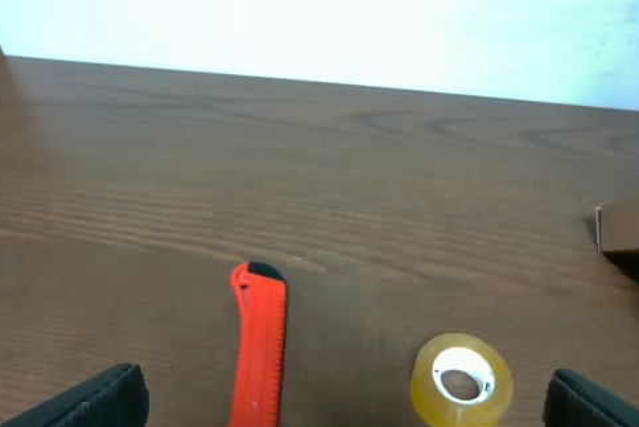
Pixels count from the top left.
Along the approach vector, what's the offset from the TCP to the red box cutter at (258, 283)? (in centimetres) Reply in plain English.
About 17.0 cm along the axis.
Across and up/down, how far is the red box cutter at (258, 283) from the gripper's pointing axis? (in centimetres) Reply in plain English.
Move 5.5 cm to the left and 7.9 cm down.
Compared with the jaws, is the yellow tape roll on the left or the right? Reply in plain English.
right
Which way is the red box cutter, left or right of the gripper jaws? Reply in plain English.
Left, no doubt.
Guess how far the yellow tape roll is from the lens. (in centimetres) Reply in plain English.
22.3 cm from the camera.
